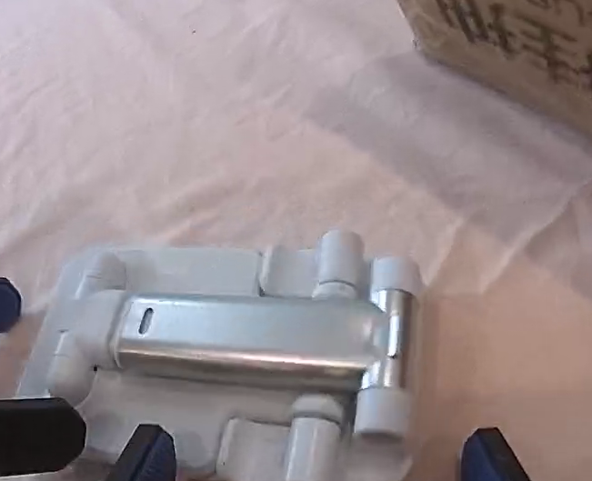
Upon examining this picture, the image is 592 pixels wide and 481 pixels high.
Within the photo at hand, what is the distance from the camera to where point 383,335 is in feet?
0.391

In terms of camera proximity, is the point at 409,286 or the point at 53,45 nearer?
the point at 409,286

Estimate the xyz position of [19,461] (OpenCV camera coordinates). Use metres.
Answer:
(-0.060, 0.046, 0.104)

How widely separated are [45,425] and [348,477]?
6.7 cm

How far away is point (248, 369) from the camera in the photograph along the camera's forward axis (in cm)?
12.2

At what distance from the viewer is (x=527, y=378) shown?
12.6cm

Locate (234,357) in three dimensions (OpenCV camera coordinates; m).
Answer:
(-0.014, 0.026, 0.122)

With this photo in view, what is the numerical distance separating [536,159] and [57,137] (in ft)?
0.631

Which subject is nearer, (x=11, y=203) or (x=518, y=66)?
(x=518, y=66)

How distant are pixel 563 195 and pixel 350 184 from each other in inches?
2.62

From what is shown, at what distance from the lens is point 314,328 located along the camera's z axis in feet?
0.403

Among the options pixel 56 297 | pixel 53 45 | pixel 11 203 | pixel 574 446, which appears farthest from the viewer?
pixel 53 45

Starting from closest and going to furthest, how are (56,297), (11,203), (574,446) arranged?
1. (574,446)
2. (56,297)
3. (11,203)

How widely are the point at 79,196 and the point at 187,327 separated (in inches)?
3.89

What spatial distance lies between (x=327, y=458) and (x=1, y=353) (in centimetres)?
11.4

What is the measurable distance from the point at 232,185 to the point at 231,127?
31mm

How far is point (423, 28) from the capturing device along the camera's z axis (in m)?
0.187

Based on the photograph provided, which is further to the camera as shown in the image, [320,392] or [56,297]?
[56,297]

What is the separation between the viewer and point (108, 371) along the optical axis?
0.137 metres

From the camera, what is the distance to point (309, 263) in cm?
14.5

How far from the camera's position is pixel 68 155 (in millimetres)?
219

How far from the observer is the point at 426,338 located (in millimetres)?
139

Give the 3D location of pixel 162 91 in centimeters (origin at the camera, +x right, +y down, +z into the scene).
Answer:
(-5.7, -6.4, 23.1)
